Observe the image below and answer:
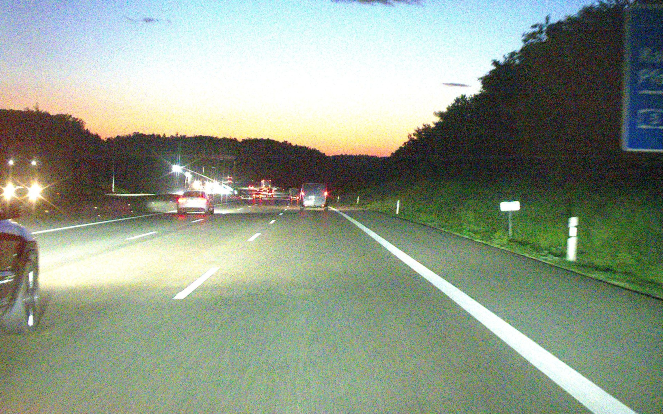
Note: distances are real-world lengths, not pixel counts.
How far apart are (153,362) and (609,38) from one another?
35.9 m

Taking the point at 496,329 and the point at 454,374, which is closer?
the point at 454,374

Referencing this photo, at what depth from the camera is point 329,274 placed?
2077 centimetres

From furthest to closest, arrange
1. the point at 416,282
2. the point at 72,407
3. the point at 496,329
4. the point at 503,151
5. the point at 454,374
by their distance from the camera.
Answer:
1. the point at 503,151
2. the point at 416,282
3. the point at 496,329
4. the point at 454,374
5. the point at 72,407

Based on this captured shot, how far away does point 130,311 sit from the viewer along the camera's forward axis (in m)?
14.4

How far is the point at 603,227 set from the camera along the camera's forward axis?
3382cm

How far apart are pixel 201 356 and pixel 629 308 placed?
7.23 metres

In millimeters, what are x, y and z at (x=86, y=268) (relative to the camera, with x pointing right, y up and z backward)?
(-4424, -1189, -21538)

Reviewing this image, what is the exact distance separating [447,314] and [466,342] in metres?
2.55

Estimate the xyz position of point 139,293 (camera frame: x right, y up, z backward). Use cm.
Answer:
(-269, -128, -1681)

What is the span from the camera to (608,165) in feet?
141

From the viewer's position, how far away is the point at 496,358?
10.8 m

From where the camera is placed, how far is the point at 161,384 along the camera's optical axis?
910 centimetres

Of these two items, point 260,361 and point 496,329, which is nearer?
point 260,361

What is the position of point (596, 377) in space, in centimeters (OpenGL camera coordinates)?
(222, -145, -983)

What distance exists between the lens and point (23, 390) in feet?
28.9

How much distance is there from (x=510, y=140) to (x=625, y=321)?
57.1 metres

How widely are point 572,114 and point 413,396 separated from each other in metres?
38.7

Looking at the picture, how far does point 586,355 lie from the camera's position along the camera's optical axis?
36.5 feet

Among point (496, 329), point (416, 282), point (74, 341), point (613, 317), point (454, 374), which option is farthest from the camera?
point (416, 282)

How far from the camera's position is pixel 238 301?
1580 cm

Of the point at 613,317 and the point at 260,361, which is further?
the point at 613,317

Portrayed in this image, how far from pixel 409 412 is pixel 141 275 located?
12.4 metres
